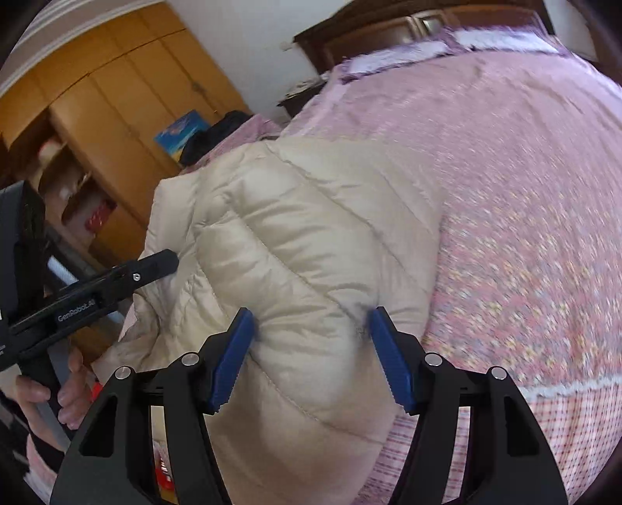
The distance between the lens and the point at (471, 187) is 0.214 m.
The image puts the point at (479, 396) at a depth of 0.053 m.
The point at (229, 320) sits 0.125 m from the camera.
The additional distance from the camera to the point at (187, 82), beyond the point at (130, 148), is 0.264 m.
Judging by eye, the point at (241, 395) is 0.103 m from the camera.
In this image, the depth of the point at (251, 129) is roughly 1.462 m.
